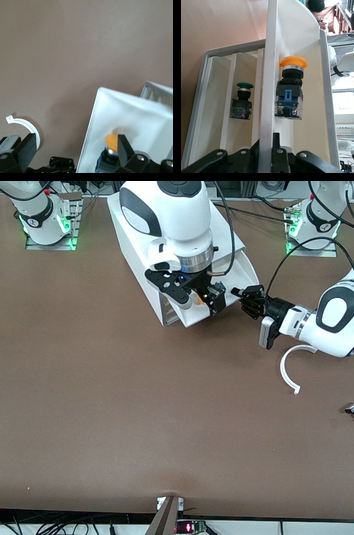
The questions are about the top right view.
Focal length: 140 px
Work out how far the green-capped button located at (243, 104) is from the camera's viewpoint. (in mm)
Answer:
301 millimeters
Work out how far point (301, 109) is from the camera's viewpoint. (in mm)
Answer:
187 millimeters
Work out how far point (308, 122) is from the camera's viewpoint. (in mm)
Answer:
261 millimeters
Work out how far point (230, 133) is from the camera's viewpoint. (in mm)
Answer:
289 millimeters
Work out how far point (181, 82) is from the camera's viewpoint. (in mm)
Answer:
297 millimeters
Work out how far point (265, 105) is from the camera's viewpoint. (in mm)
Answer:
143 millimeters
